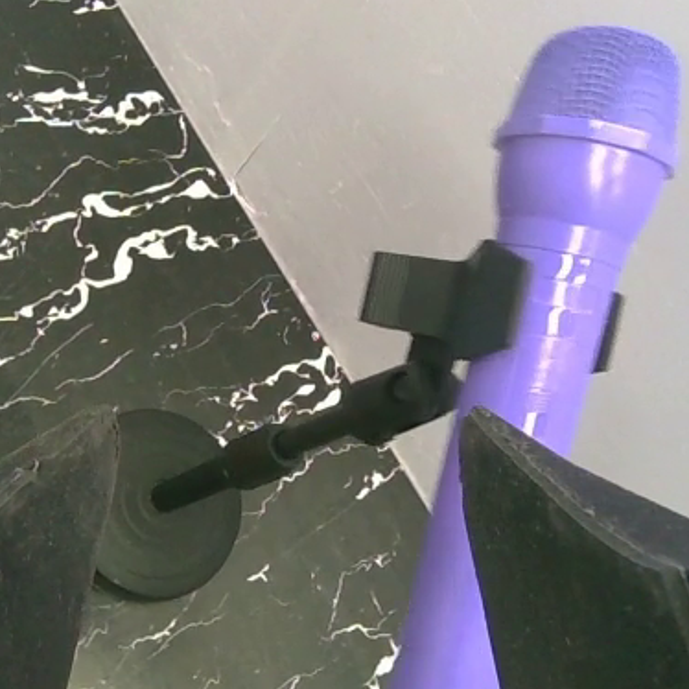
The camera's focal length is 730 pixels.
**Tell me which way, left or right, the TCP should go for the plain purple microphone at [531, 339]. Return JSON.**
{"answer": "right"}

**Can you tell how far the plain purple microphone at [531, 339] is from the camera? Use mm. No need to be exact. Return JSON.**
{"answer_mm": 210}

